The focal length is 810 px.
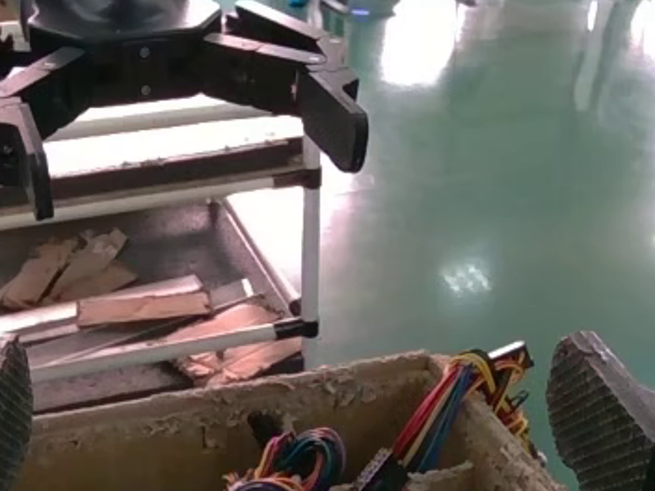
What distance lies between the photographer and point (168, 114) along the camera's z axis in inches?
42.54

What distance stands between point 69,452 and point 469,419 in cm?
22.3

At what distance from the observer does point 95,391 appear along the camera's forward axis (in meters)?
1.279

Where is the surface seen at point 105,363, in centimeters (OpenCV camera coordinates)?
(-35.0, 18.5, 123.3)

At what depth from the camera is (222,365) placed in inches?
53.19

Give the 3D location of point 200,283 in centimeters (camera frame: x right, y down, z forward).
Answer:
(-24.2, 7.2, 150.4)

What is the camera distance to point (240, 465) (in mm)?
468

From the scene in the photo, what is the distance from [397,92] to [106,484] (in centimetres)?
332.9

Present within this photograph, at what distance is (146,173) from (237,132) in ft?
0.515

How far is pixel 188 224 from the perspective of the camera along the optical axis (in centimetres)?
173.5

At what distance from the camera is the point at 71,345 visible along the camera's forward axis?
1308 mm

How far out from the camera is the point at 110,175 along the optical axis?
107.2cm

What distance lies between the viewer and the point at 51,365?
121.1 centimetres

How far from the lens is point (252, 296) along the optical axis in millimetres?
1458

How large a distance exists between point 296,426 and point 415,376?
7.6 centimetres

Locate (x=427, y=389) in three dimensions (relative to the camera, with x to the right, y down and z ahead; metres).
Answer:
(0.057, 0.085, 0.482)
